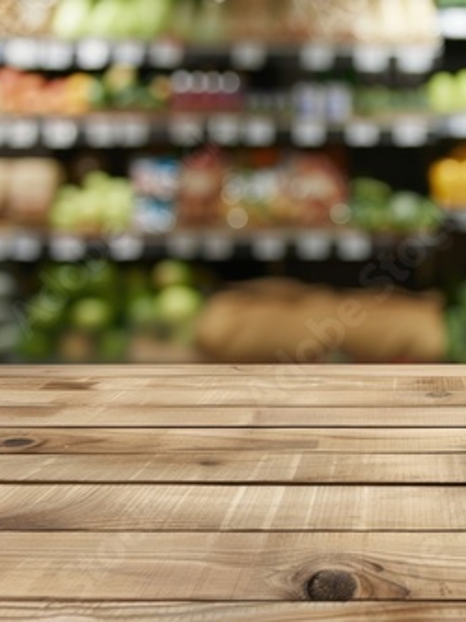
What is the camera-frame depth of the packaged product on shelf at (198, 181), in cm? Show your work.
Opposite edges: (205, 146), (199, 226)
Real span parallel to the image plane ~ 32.9 cm
Span in pixels = sqrt((205 - 199)**2 + (226 - 146)**2) = 80 px
Focal length ~ 1120 px
Depth = focal length * real span / span in pixels = 1120 * 32.9 / 80 = 460.6 cm
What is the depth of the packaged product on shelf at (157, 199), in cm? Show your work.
Opposite edges: (154, 156), (154, 232)
Real span parallel to the image plane ~ 32.2 cm
Span in pixels = 232 - 156 = 76 px
Depth = focal length * real span / span in pixels = 1120 * 32.2 / 76 = 474.5 cm
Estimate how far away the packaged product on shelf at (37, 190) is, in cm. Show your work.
Opposite edges: (34, 156), (34, 224)
Real span parallel to the image plane ~ 28.0 cm
Span in pixels = 224 - 156 = 68 px
Depth = focal length * real span / span in pixels = 1120 * 28.0 / 68 = 461.2 cm
